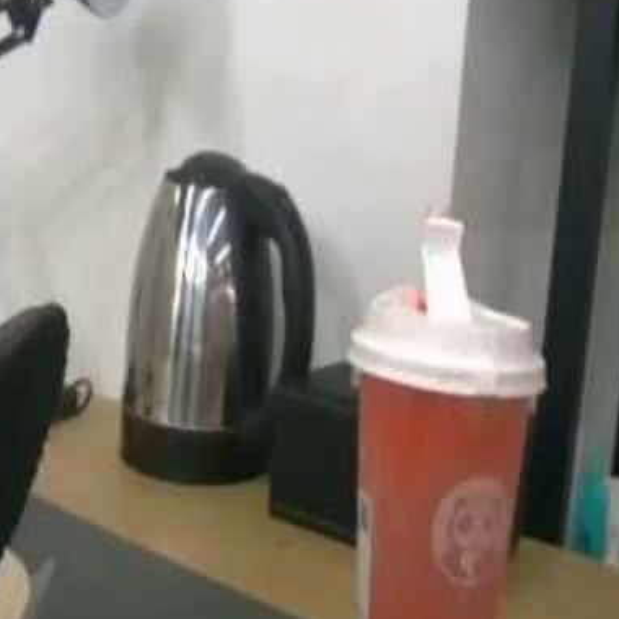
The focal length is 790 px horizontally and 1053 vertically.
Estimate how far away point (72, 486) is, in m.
0.73
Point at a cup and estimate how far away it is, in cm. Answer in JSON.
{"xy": [435, 572], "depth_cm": 33.6}
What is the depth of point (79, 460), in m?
0.80
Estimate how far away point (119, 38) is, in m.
0.96
